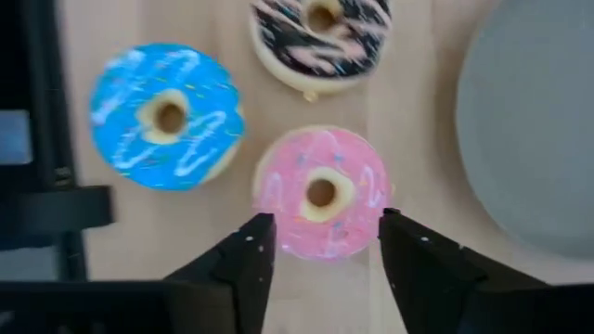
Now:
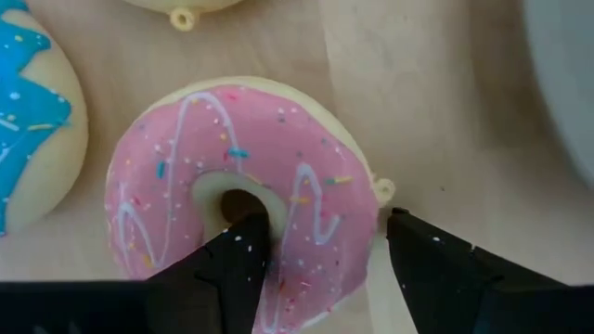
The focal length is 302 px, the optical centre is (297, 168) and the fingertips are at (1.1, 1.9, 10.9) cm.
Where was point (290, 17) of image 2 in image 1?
[352, 100]
